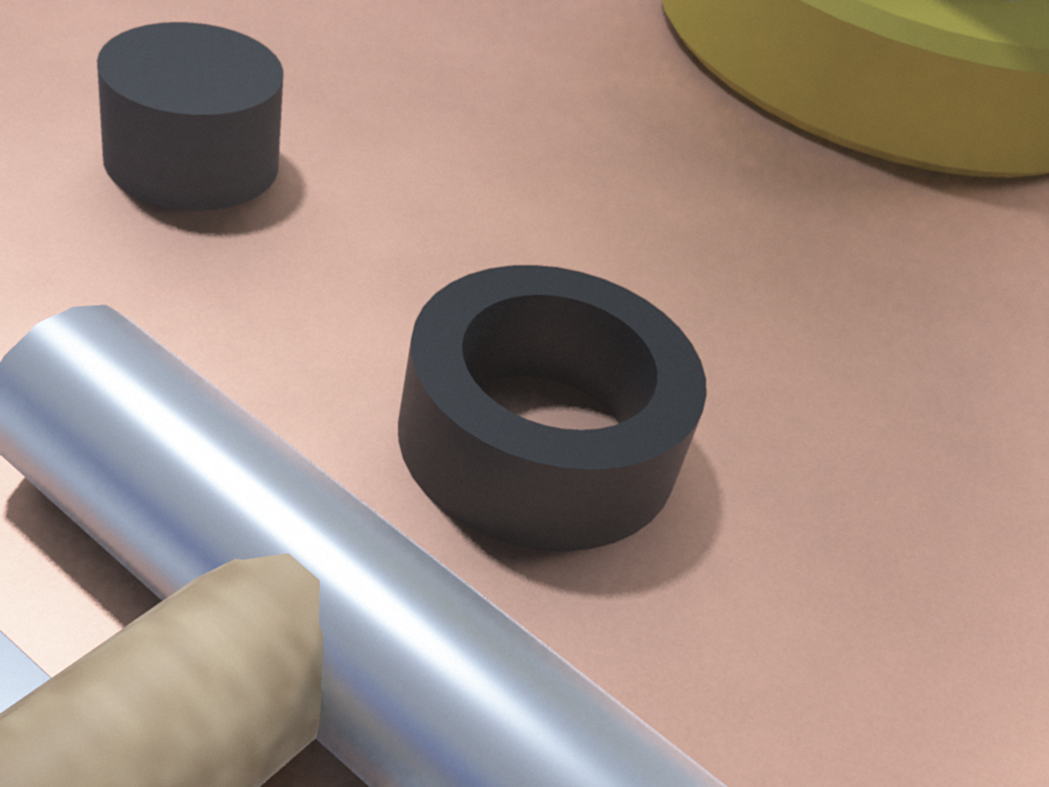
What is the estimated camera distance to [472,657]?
144 millimetres

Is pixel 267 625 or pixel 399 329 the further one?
pixel 399 329

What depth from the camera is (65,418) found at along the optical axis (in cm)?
16.4

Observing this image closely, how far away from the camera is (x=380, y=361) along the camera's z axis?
0.217m

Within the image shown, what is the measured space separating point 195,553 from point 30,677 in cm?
3.0

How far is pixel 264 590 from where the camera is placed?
0.481 feet

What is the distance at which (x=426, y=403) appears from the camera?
0.187 metres

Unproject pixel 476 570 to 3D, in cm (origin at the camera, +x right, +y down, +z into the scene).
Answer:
(-0.7, 2.7, 18.7)

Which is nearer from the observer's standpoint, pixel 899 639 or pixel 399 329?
pixel 899 639

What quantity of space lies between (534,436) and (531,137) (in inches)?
4.63

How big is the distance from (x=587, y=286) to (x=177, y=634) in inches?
3.91

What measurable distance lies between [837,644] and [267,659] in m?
0.092

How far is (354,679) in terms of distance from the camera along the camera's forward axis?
0.144m

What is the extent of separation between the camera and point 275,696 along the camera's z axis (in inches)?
5.57

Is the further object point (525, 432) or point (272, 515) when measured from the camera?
point (525, 432)

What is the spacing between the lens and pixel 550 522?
0.188m

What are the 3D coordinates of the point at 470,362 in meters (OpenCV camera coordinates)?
(-0.009, -0.005, 0.210)
